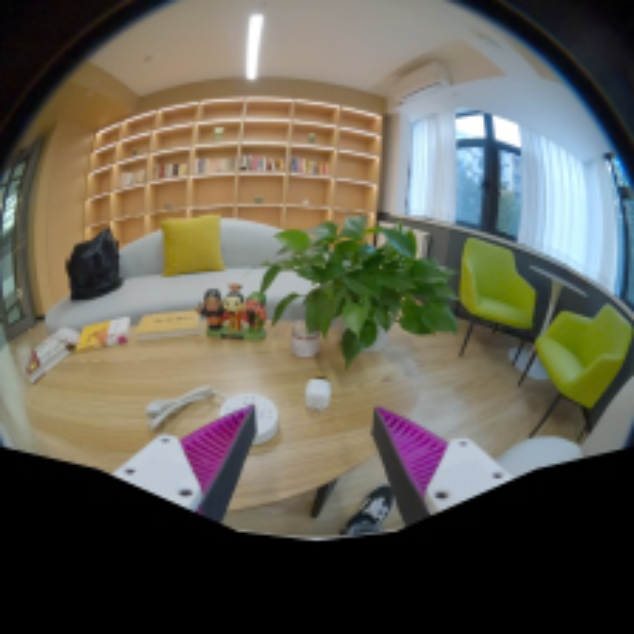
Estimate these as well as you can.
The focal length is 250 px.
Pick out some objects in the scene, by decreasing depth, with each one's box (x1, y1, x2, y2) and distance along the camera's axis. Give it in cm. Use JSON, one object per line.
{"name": "green chair", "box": [459, 238, 535, 357], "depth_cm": 162.9}
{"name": "light gray sofa", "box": [45, 218, 311, 331], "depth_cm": 151.7}
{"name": "yellow pillow", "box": [161, 215, 226, 275], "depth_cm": 131.4}
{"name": "yellow book", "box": [136, 311, 201, 340], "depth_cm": 64.3}
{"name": "colorful cartoon figurine", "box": [246, 292, 266, 334], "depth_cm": 63.4}
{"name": "colorful cartoon figurine", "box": [224, 283, 243, 331], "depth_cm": 63.2}
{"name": "colorful cartoon figurine", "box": [198, 289, 224, 331], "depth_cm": 63.1}
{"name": "black sneaker", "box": [340, 484, 393, 535], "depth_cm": 55.2}
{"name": "green potted plant", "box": [260, 215, 459, 368], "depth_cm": 43.5}
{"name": "white cube", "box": [306, 379, 331, 410], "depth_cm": 41.4}
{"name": "round white power strip", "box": [221, 393, 277, 444], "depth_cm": 38.8}

